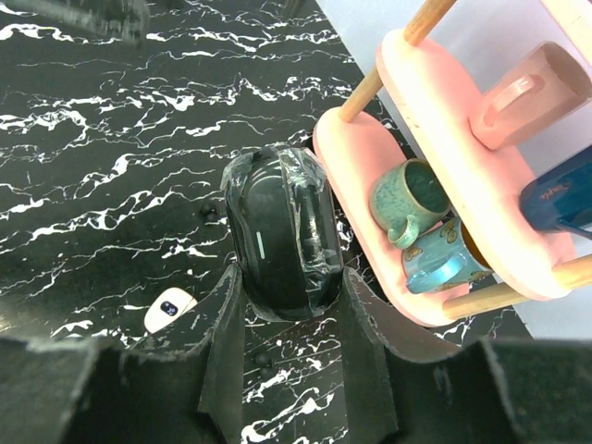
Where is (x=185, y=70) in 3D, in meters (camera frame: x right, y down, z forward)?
(-0.174, -0.237, 0.550)

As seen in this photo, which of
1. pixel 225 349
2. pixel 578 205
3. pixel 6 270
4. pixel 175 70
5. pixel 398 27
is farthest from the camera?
pixel 398 27

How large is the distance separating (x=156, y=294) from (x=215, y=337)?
354mm

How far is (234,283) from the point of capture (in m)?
0.120

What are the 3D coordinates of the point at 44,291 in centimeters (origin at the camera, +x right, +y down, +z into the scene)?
(-25.2, 6.5, 35.4)

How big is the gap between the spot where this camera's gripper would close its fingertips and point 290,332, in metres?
0.322

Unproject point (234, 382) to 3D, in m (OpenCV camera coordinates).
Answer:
(-0.018, 0.043, 0.099)

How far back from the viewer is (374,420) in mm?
72

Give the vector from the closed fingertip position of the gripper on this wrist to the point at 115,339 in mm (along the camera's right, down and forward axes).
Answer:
(-185, 96, 215)

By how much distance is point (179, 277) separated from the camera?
41.9cm

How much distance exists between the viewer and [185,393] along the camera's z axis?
0.057 metres

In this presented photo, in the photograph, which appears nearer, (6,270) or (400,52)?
(6,270)

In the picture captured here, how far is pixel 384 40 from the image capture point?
46.3cm

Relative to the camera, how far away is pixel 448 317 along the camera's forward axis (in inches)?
21.09

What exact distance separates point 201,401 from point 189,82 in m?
0.558

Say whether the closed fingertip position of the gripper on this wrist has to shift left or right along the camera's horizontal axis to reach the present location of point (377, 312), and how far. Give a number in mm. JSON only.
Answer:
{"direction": "right", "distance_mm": 22}

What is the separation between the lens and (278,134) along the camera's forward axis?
0.580m

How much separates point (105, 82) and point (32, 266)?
0.263 m

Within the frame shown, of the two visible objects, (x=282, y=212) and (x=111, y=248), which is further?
(x=111, y=248)

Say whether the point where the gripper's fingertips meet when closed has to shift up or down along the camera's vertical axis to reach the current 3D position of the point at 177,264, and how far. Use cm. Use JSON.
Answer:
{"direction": "down", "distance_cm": 2.5}

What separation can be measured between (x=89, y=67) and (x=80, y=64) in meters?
0.011

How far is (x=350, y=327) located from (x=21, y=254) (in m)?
0.387

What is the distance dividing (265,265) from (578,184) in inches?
15.51

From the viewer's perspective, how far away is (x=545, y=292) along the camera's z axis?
39.1cm

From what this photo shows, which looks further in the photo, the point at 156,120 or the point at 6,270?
the point at 156,120

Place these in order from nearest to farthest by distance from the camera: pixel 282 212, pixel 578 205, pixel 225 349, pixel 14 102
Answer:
pixel 225 349
pixel 282 212
pixel 578 205
pixel 14 102

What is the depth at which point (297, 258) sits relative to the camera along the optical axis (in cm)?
12.6
